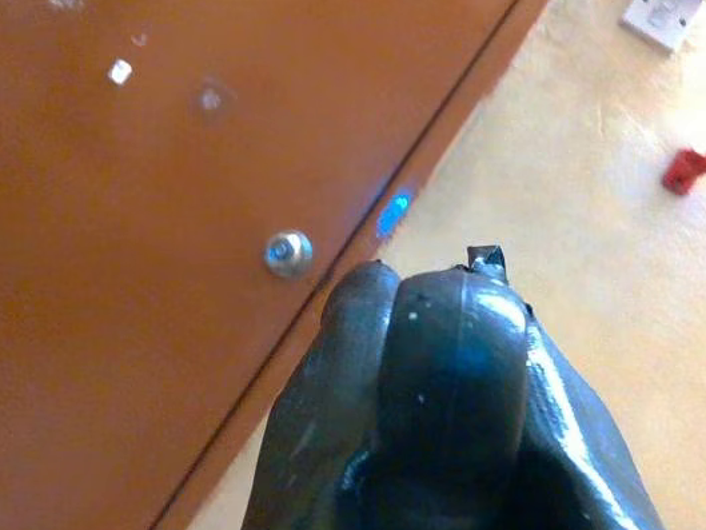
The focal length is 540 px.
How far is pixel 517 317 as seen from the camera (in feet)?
0.210

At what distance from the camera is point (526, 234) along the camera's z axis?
68.7 cm

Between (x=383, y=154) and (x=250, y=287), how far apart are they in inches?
9.13

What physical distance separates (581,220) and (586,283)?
0.081 m

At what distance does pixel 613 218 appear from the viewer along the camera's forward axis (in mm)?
683

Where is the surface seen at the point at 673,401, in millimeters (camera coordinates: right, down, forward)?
(398, 169, 657)

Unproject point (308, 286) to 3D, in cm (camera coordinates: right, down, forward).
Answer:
(-5.4, 2.6, 67.5)

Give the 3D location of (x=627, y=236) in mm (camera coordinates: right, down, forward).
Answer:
(354, -36, 680)

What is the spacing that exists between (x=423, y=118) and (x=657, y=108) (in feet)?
1.038

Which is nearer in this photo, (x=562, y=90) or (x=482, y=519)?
(x=482, y=519)

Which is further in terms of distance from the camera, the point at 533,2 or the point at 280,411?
the point at 533,2

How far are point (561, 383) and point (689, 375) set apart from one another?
728mm

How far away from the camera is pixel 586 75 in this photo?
2.300 feet

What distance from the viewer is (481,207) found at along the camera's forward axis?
27.31 inches

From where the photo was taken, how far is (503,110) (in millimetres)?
703

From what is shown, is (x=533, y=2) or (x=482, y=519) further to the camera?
(x=533, y=2)

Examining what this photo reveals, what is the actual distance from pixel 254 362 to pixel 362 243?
0.200m

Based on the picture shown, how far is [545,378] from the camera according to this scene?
0.063 metres

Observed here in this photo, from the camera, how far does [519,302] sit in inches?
2.67

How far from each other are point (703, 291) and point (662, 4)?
1.269 ft

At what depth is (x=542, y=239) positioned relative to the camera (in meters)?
0.685
